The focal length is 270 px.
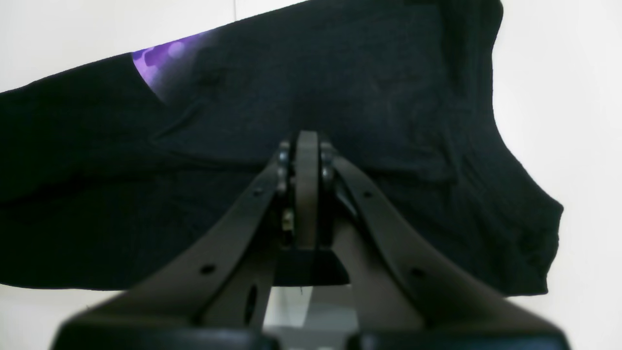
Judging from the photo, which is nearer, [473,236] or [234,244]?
[234,244]

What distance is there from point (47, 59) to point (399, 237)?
0.334 m

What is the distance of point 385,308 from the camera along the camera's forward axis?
62 millimetres

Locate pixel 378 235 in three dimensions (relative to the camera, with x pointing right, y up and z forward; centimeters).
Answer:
(1.7, -1.5, 6.8)

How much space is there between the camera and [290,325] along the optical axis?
182 mm

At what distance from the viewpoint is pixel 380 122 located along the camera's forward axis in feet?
0.580

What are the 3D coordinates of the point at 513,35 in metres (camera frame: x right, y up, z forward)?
(0.131, 0.091, 0.171)

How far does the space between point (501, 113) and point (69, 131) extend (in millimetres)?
325

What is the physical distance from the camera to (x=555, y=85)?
16.5cm

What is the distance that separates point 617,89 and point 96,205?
0.368 meters

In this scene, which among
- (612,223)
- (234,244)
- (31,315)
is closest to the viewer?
(234,244)

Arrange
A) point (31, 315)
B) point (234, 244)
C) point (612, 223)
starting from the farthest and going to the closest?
point (31, 315)
point (612, 223)
point (234, 244)

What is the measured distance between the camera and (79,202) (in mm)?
210

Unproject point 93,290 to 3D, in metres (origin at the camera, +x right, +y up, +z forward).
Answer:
(-0.171, -0.091, 0.206)

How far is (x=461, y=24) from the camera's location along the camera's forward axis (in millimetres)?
174

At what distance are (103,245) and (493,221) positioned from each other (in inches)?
10.94

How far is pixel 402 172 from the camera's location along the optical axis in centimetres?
17.1

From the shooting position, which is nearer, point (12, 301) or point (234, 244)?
point (234, 244)

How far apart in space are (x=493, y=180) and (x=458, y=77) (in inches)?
2.74

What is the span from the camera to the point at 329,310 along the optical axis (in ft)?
0.587

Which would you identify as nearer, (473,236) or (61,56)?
(473,236)

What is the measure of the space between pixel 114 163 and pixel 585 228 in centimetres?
32.0

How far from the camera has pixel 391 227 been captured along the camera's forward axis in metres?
0.071
